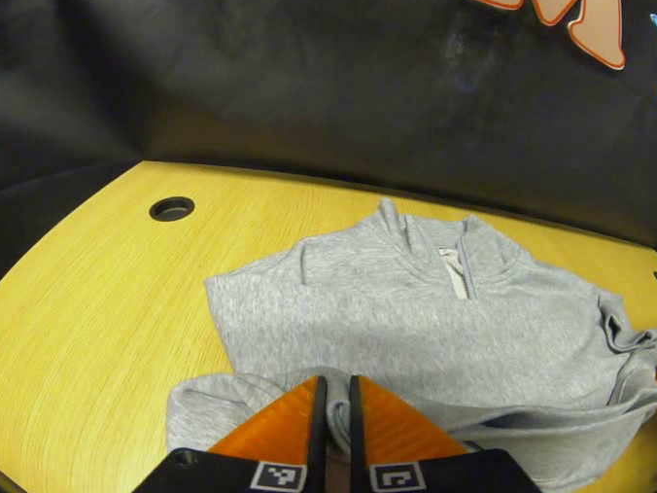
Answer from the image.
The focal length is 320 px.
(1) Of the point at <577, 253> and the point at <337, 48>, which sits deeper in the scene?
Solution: The point at <577, 253>.
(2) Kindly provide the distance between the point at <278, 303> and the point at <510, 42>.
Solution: ~0.40 m.
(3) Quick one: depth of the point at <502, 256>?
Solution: ~0.27 m.
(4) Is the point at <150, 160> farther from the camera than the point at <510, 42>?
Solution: Yes.
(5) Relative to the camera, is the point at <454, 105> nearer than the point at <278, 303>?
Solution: No.
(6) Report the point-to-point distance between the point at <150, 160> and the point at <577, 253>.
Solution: ~0.64 m.
